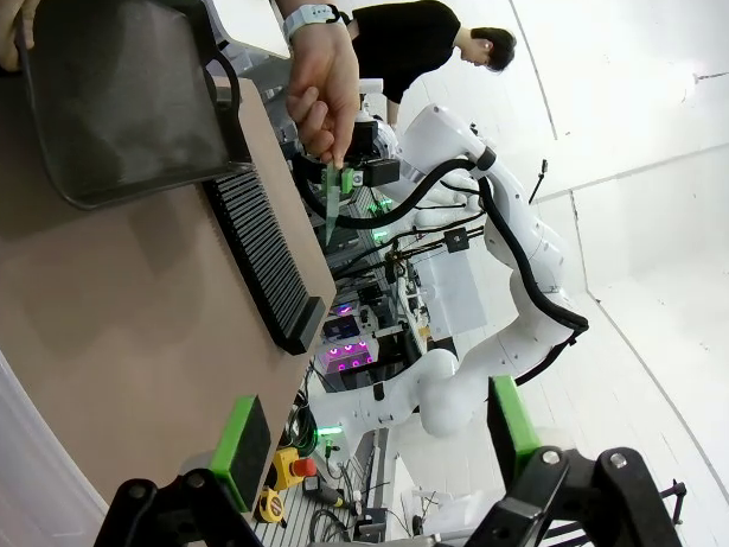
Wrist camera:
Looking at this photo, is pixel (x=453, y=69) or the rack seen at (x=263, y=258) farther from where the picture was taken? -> Pixel (x=453, y=69).
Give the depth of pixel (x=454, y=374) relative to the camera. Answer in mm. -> 956 millimetres.
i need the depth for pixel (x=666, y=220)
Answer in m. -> 4.020 metres.
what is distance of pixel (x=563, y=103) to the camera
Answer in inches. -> 145.1 inches.
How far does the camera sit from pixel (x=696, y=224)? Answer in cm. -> 396.4 centimetres.
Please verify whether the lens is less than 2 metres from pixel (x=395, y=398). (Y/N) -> Y.
